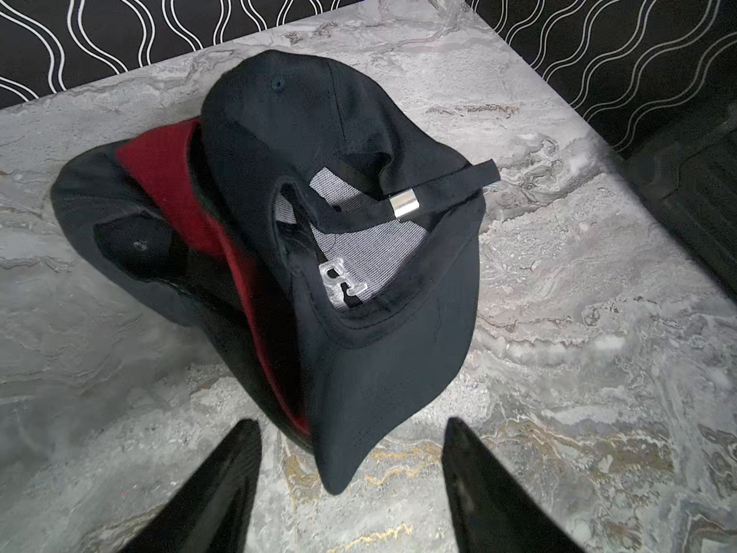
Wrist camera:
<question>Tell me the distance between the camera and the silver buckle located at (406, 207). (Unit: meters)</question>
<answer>That's 0.223 m.</answer>
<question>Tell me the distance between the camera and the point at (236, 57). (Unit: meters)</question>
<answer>That's 0.315 m.</answer>
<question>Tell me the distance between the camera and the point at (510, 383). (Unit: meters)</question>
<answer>That's 0.263 m.</answer>
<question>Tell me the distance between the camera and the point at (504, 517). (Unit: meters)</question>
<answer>That's 0.064 m.</answer>
